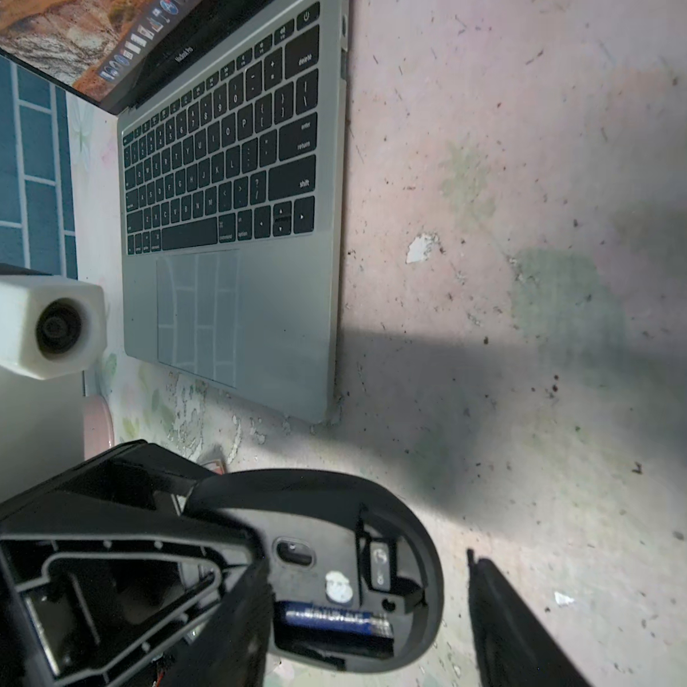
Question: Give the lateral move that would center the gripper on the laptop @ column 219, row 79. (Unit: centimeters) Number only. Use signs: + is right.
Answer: -9.3

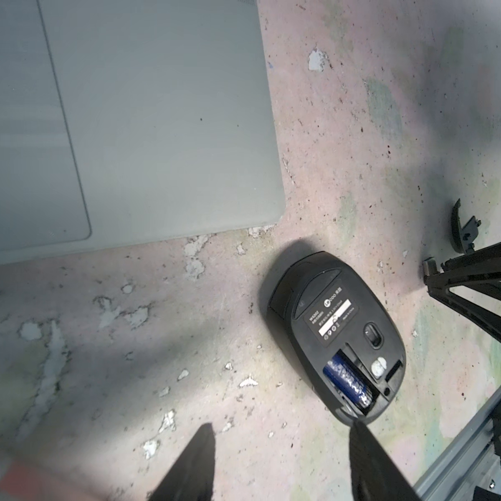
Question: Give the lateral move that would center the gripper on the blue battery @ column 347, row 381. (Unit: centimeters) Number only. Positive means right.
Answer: +3.4

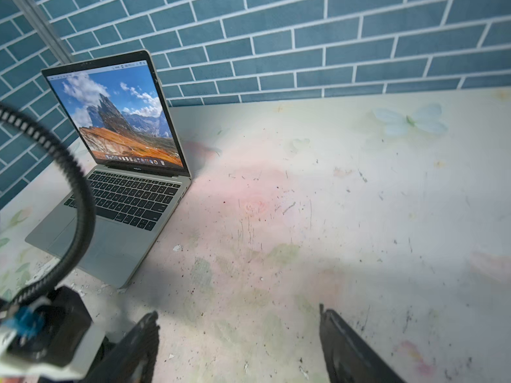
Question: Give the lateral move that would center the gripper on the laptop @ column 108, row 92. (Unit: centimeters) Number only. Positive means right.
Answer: -22.5

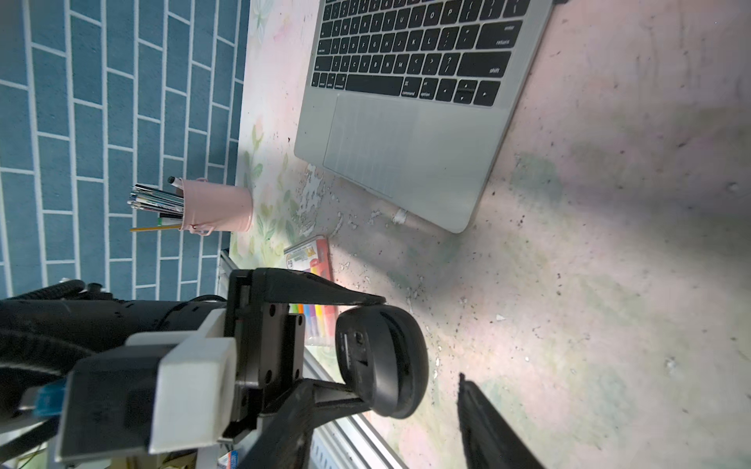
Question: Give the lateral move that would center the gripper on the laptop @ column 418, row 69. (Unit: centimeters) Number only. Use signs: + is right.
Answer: +3.5

